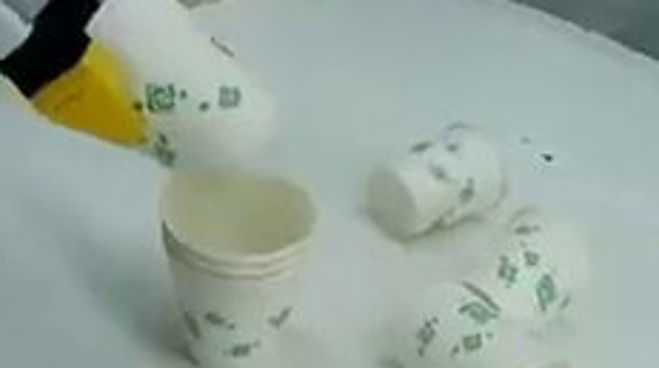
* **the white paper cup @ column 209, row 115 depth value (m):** 0.236
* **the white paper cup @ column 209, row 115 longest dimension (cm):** 8.5
